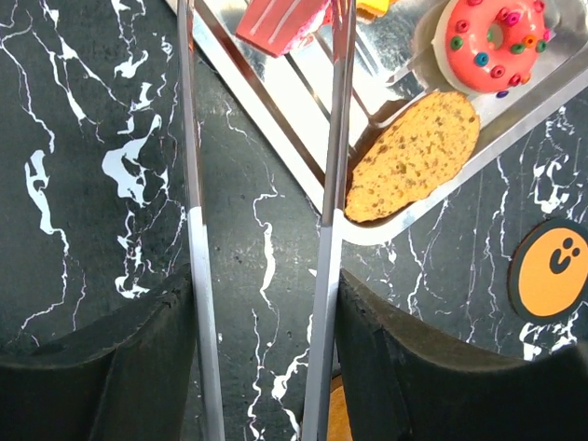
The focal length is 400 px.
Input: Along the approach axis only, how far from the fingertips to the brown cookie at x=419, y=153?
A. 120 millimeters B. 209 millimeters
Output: A.
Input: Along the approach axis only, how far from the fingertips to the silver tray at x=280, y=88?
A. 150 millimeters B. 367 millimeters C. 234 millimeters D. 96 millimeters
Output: A.
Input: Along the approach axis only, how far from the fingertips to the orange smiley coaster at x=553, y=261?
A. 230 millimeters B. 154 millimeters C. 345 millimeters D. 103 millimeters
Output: D.
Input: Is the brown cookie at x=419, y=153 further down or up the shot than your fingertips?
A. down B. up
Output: B.
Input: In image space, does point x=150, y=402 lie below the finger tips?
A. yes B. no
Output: A.
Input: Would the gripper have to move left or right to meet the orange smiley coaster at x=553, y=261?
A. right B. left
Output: A.
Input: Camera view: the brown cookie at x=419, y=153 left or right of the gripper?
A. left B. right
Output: B.
